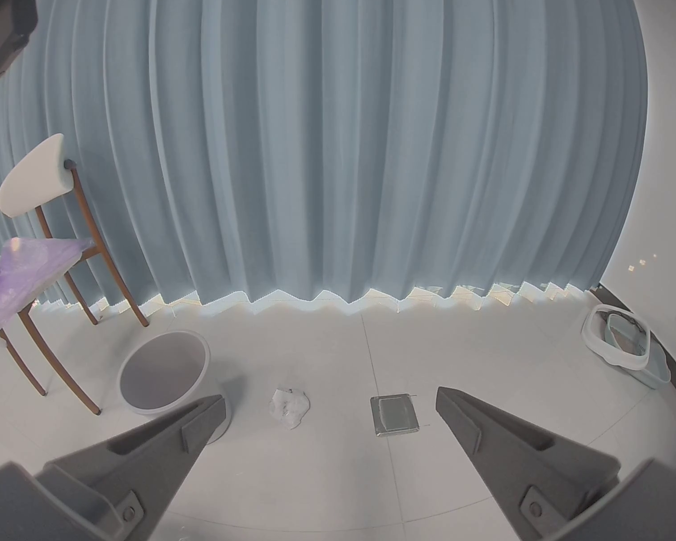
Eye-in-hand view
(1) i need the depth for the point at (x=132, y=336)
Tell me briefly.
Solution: The depth at the point at (x=132, y=336) is 72.3 cm.
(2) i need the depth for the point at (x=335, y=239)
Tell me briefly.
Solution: The depth at the point at (x=335, y=239) is 82.9 cm.
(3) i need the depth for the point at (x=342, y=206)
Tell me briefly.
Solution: The depth at the point at (x=342, y=206) is 75.4 cm.
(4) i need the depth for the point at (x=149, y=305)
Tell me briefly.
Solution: The depth at the point at (x=149, y=305) is 88.6 cm.
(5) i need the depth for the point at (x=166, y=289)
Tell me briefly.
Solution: The depth at the point at (x=166, y=289) is 83.9 cm.
